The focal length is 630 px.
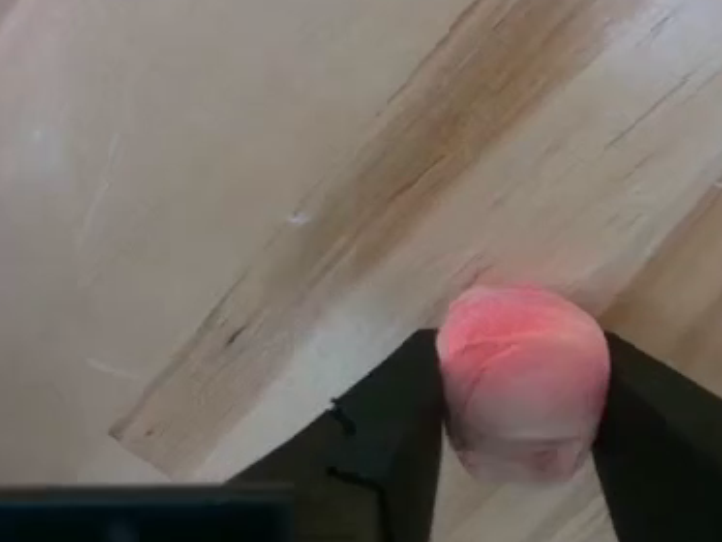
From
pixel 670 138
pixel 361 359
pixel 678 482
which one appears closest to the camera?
pixel 678 482

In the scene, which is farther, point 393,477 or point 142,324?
point 142,324

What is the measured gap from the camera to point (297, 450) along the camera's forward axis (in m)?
0.067

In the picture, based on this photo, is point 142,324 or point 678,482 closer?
point 678,482

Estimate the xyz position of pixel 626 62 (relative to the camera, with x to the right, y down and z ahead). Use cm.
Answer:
(4.5, -3.5, 10.0)

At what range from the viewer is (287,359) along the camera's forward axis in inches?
5.48

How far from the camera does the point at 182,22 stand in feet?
0.392

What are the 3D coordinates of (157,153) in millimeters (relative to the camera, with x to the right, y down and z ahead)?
(-39, -23, 129)

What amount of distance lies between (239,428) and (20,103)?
8.0cm

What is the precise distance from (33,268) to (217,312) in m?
0.038

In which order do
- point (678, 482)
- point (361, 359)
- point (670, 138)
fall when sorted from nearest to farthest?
point (678, 482) < point (670, 138) < point (361, 359)

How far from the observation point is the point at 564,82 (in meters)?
0.103

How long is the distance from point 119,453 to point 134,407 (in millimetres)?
13

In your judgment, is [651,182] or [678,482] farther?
[651,182]

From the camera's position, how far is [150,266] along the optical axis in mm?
138

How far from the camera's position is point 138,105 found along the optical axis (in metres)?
0.126

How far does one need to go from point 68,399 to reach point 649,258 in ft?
0.421

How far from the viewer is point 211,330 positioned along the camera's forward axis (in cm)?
14.1

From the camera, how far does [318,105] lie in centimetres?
12.2

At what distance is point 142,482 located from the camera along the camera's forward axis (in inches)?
6.10

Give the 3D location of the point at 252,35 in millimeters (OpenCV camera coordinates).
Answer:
(-20, -44, 119)

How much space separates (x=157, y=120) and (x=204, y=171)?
1.3 cm
